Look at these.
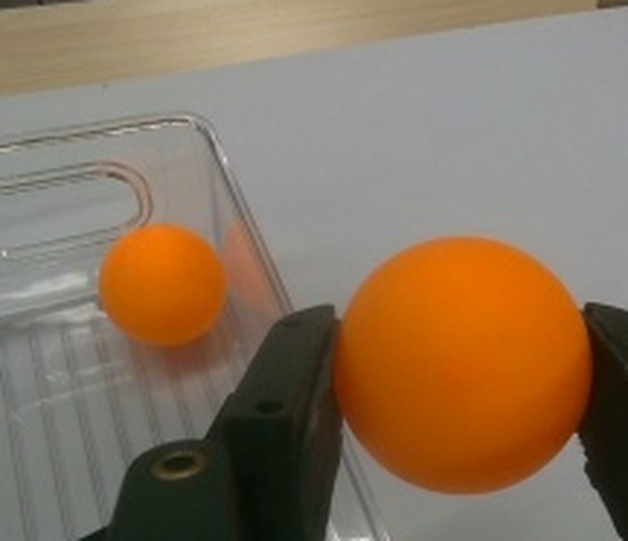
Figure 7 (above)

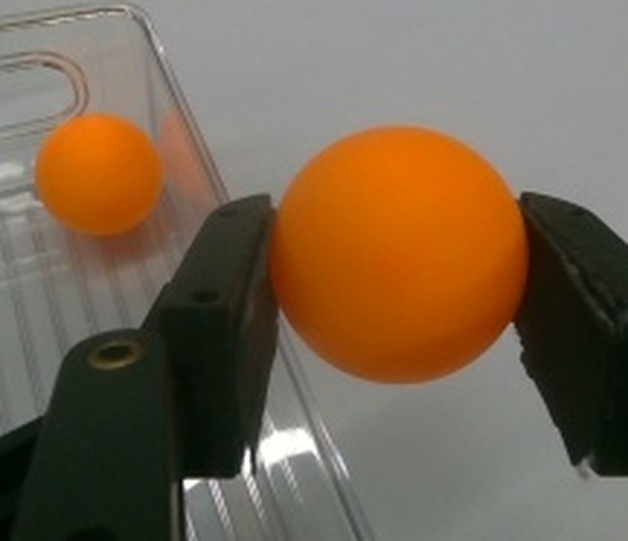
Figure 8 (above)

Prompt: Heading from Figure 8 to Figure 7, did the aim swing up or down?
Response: Up.

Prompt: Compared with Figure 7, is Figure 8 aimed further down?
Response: Yes.

